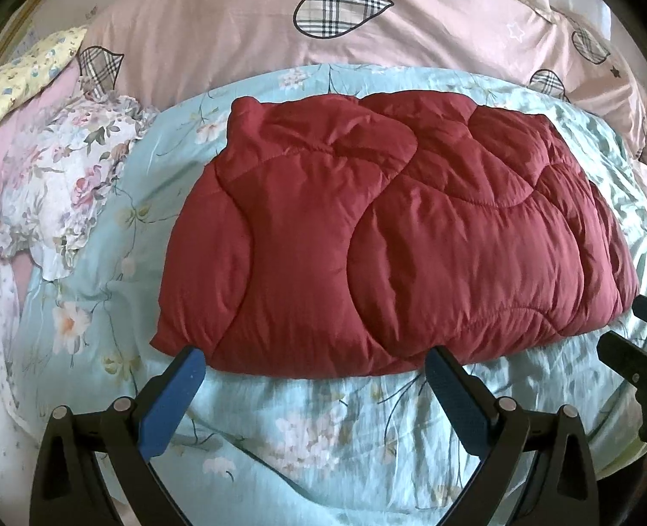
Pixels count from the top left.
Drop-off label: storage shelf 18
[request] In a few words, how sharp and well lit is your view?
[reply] Clear and evenly lit
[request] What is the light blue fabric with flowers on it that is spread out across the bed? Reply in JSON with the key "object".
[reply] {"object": "floral bedding sheet or cover"}
[request] Estimate the true distance between the pale blue floral bedsheet at (319, 440) and pixel (236, 136). (Unit: cm)
[reply] 28.7
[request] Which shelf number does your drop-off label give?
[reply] The label gives shelf 18.
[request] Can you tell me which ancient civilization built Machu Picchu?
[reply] Machu Picchu was built by the Inca.
[request] please estimate depth for the pale blue floral bedsheet at (319, 440)
(Unit: cm)
[reply] 18.2
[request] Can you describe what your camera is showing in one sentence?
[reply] A puffy dark-red quilted item lies folded on layers of floral and pink bedding, with black gripper fingers reaching in from the bottom and right edges.
